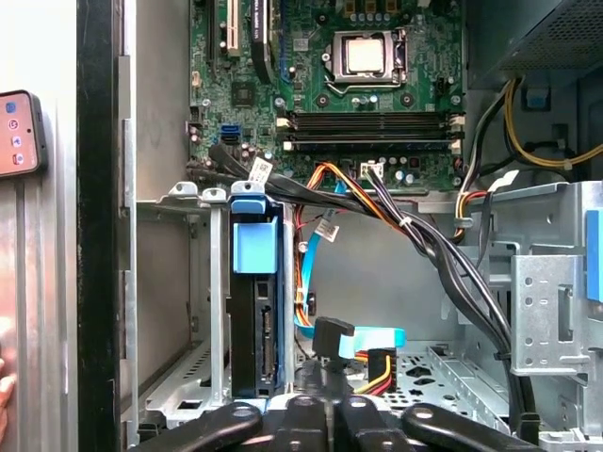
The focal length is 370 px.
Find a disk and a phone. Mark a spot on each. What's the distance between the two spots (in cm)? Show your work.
Disk: pixel (255, 312), depth ~ 19.8 cm
Phone: pixel (18, 132), depth ~ 34.5 cm
Offset across the image ~ 27.6 cm
Depth offset = 34.5 - 19.8 = 14.7 cm
Distance = sqrt(offset across the image**2 + depth offset**2) = sqrt(27.6**2 + 14.7**2) = 31.3 cm
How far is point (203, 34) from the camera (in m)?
0.34
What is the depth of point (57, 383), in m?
0.36
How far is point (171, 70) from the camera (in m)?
0.30
